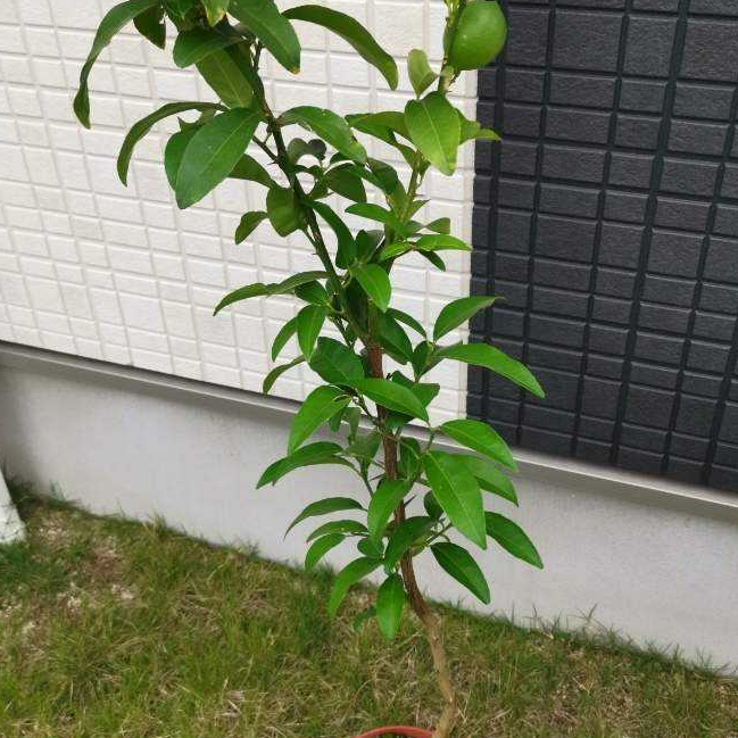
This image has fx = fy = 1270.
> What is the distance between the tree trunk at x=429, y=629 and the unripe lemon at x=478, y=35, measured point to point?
2.2 feet
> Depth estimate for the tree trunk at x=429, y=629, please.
4.4 feet
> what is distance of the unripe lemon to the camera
3.2 feet
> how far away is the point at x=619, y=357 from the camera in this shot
5.0 feet
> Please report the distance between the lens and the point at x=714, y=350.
4.9 feet
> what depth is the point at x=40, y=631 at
6.0 feet
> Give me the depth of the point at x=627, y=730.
5.5 feet
